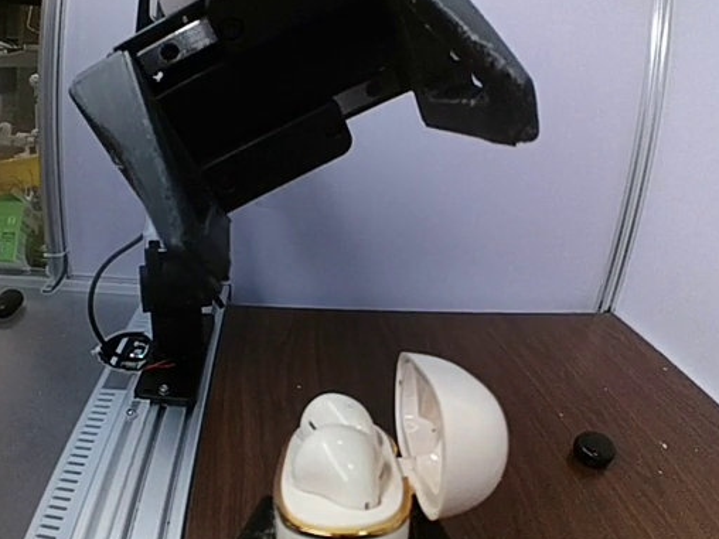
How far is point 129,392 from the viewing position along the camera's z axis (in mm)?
472

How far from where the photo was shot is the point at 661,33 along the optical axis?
693mm

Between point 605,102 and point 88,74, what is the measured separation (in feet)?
2.79

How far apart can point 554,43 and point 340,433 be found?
2.645ft

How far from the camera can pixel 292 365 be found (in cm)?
57.7

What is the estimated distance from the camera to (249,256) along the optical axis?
2.430ft

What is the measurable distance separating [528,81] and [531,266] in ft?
2.63

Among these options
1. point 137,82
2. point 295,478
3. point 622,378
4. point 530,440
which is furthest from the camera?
point 622,378

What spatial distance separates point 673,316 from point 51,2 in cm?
111.6

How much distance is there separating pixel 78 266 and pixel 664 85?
1085mm

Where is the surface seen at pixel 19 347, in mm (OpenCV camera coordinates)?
(-432, 102, 500)

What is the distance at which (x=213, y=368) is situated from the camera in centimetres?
55.1

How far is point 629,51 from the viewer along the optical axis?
71.4 centimetres

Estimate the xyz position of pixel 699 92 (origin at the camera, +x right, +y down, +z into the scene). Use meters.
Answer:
(0.582, -0.294, 0.637)

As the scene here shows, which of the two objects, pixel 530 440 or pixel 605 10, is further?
pixel 605 10

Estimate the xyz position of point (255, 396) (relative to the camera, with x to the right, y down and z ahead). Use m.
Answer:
(-0.113, 0.141, 0.508)

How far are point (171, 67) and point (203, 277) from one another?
0.09 meters

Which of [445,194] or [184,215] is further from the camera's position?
[445,194]

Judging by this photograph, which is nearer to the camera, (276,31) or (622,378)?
(276,31)

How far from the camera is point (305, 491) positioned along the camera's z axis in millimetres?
68

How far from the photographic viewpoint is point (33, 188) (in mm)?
702

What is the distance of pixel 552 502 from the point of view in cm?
39.6

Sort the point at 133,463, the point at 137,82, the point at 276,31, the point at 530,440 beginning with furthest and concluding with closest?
the point at 530,440, the point at 133,463, the point at 276,31, the point at 137,82
